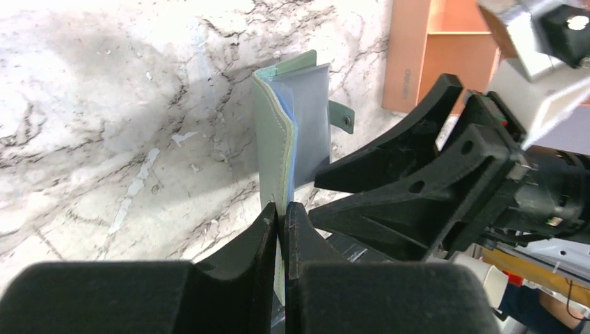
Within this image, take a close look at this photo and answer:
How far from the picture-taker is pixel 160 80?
0.616 ft

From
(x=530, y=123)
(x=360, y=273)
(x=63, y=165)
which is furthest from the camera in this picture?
(x=63, y=165)

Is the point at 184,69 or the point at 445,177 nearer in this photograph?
the point at 445,177

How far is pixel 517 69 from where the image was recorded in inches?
6.30

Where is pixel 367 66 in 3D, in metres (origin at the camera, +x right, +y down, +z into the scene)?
(0.073, -0.110, 0.316)

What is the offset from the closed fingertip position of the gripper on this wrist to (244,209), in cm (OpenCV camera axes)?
(-3.9, 1.5, 11.6)

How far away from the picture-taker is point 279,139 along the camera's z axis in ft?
0.493

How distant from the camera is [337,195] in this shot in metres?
0.350

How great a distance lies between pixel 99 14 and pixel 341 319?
7.67 inches

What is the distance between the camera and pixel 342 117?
0.226 m

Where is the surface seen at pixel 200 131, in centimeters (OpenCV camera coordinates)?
(-7.0, -2.8, 21.6)

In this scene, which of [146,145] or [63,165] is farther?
[146,145]

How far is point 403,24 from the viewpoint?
30.8 cm

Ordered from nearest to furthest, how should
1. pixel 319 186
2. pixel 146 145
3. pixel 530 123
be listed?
pixel 530 123 < pixel 146 145 < pixel 319 186

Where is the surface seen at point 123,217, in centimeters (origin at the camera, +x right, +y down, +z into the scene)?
(-11.5, 3.1, 19.8)

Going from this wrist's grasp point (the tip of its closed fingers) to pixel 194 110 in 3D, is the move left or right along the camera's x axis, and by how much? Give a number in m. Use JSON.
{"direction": "left", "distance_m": 0.064}

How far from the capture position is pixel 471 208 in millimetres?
157

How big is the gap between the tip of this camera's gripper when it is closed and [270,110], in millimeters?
55

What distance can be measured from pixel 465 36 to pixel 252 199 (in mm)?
275

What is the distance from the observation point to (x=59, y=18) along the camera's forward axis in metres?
0.148

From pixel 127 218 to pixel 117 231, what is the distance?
0.010 meters

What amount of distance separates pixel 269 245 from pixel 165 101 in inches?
5.72

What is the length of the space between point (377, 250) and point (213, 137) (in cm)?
14.2

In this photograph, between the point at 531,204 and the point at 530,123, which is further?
the point at 531,204

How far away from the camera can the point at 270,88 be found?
17.3 centimetres

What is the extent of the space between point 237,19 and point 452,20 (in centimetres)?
24.7

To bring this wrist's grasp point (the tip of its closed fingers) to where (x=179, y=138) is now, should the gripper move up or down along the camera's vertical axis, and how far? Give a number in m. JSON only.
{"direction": "up", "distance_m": 0.041}
